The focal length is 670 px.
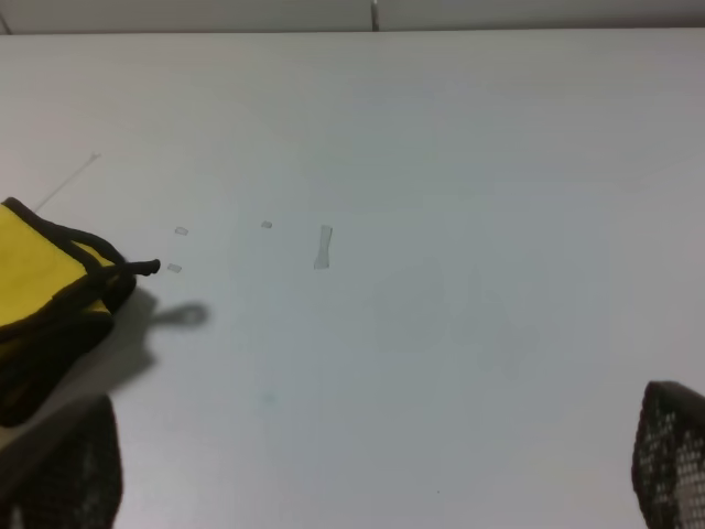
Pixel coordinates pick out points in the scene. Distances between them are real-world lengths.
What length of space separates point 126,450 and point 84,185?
9.59 inches

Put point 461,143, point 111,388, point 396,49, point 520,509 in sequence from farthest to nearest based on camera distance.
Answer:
1. point 396,49
2. point 461,143
3. point 111,388
4. point 520,509

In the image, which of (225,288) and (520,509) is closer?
(520,509)

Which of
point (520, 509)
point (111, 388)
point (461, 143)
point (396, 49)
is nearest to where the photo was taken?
point (520, 509)

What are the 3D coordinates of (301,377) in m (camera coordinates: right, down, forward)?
(-0.033, 0.068, 0.407)

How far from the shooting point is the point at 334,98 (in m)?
0.586

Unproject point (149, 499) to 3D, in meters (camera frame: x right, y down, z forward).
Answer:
(-0.111, 0.127, 0.366)

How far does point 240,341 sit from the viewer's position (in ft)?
1.405

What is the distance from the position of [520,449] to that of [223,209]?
0.276m

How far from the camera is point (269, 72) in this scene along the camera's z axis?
0.618 metres

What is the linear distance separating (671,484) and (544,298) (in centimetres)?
33.9

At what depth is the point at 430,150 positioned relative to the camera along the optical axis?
0.533 metres

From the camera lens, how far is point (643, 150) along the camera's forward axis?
0.513 meters

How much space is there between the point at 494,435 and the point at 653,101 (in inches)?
13.01

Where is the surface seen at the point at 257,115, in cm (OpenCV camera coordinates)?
(-8.4, -12.9, 57.9)

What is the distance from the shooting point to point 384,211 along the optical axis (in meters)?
0.494

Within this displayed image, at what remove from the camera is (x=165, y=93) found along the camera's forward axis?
61.0 cm

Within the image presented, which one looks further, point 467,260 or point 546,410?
point 467,260

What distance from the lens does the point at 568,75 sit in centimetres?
58.0

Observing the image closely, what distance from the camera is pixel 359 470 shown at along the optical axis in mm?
366

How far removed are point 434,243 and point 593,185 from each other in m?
0.128

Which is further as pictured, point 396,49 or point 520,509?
point 396,49

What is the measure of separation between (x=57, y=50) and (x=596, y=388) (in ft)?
1.925
